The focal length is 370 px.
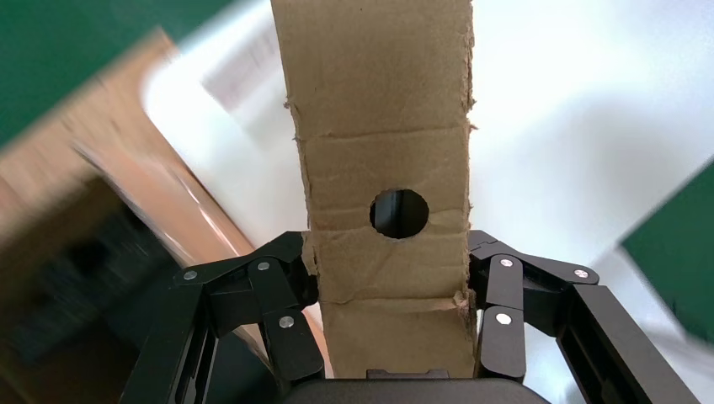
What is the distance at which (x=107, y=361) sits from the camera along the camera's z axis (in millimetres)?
483

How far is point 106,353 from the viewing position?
19.28 inches

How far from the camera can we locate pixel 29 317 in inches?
17.33

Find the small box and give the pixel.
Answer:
(384, 101)

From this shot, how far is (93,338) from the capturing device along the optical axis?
0.487 meters

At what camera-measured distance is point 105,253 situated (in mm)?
462
